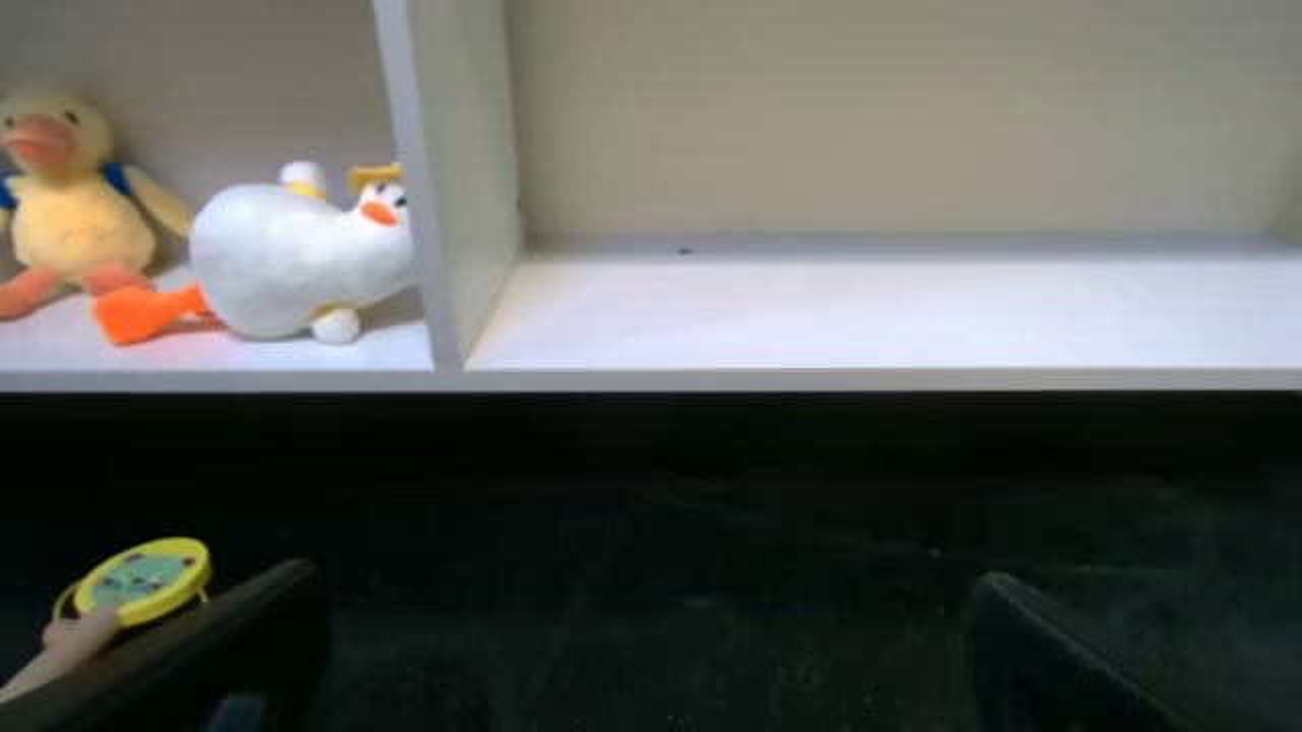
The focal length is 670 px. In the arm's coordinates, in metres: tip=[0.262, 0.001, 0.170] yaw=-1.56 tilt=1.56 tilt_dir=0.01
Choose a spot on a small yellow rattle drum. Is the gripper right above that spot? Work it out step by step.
Small yellow rattle drum: pixel (155, 576)
Going straight down, the gripper lands: below the picture
Offset right in the picture ~ -0.226 m
Offset up in the picture ~ 0.136 m
Picture right, in the arm's axes = (cos(yaw), sin(yaw)) = (cos(-1.56), sin(-1.56)) = (0.011, -1.000)
Picture up, in the arm's axes = (-sin(yaw), cos(yaw)) = (1.000, 0.011)
Move = offset right * picture right + offset up * picture up = -0.226 * (0.011, -1.000) + 0.136 * (1.000, 0.011) = (0.134, 0.227) m
New position = tip + move = (0.262, 0.001) + (0.134, 0.227) = (0.396, 0.228) m
Length of the move = sqrt(0.134**2 + 0.227**2) = 0.264 m
Lined up (within 0.02 m)? 0.264 >= 0.02, so no
